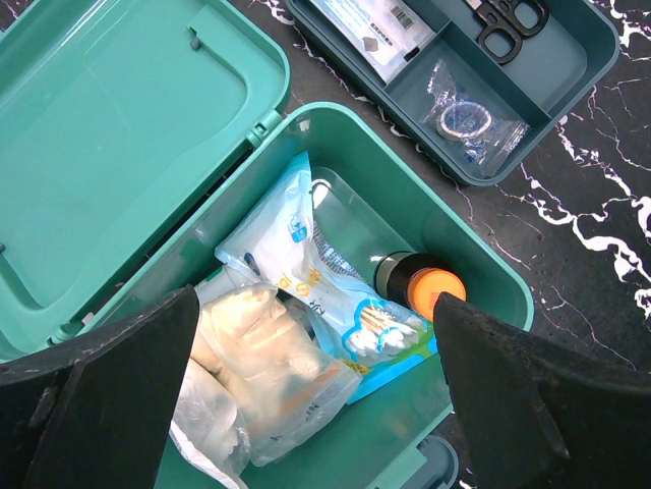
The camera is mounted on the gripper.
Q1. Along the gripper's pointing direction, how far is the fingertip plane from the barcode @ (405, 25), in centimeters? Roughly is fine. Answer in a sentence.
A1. Looking down the gripper's axis, the fingertips are behind the barcode @ (405, 25) by 25 cm.

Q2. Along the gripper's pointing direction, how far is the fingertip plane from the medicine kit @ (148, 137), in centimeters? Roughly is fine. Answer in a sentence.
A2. Looking down the gripper's axis, the fingertips are behind the medicine kit @ (148, 137) by 11 cm.

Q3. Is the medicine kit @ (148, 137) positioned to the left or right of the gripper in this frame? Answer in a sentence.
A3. With respect to the fingers, the medicine kit @ (148, 137) is located on the left.

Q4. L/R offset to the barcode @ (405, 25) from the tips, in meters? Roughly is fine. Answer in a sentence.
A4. I need to move sideways to line up with the barcode @ (405, 25), and the move is 0.07 m to the right.

